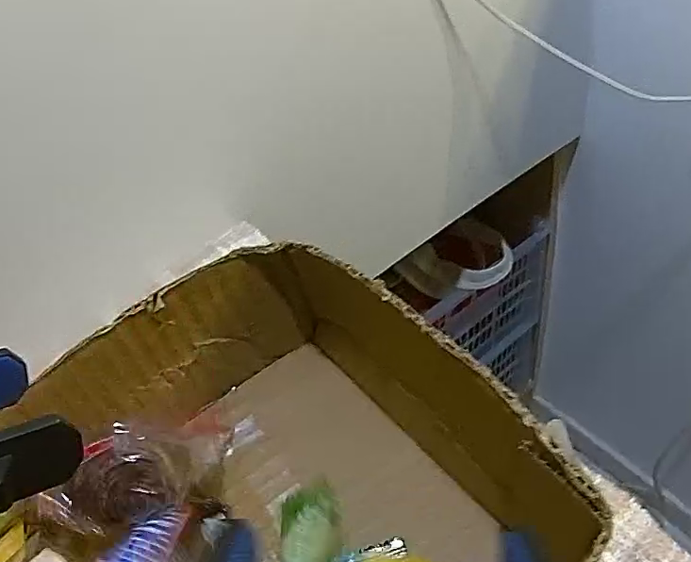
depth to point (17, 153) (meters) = 0.246
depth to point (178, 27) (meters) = 0.273
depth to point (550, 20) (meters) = 0.451
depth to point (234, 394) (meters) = 0.241
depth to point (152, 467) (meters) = 0.188
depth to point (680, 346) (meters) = 0.596
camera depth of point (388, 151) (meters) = 0.416
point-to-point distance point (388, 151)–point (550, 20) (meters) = 0.202
